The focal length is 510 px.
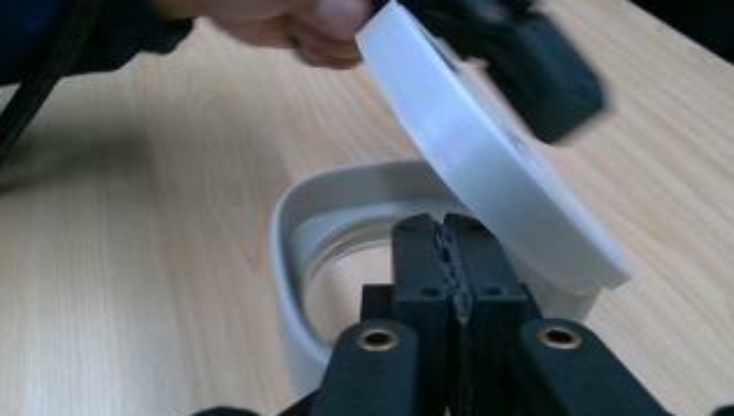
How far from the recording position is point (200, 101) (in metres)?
0.366

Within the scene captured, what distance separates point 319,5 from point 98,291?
0.173 metres

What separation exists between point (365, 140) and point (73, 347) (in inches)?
8.08

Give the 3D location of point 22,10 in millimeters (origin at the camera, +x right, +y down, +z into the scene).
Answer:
(-152, -87, 234)

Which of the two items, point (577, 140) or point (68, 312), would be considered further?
point (577, 140)

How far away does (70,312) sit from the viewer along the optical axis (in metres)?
0.241

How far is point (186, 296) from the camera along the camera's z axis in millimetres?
250

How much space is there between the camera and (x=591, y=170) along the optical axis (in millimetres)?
341

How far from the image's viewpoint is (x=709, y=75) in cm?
45.1

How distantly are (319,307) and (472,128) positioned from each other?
6.68 inches

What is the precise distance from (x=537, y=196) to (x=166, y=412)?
0.609 ft

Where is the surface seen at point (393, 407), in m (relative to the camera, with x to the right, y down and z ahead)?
(0.003, 0.023, 0.056)

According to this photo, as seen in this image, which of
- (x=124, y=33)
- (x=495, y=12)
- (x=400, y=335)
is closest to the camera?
(x=400, y=335)

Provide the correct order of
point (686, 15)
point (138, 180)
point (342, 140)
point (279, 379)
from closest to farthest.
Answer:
point (279, 379)
point (138, 180)
point (342, 140)
point (686, 15)

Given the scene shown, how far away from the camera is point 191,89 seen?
37.5 centimetres

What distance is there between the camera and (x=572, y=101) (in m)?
0.166

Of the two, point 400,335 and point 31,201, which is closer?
point 400,335

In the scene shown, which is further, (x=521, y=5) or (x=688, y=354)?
(x=688, y=354)

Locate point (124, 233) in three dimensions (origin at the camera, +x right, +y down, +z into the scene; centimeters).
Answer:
(-12.9, 1.4, 27.6)

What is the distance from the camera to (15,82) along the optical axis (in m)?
0.270

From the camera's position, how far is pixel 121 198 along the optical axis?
294 millimetres

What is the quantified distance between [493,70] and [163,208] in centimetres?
20.1
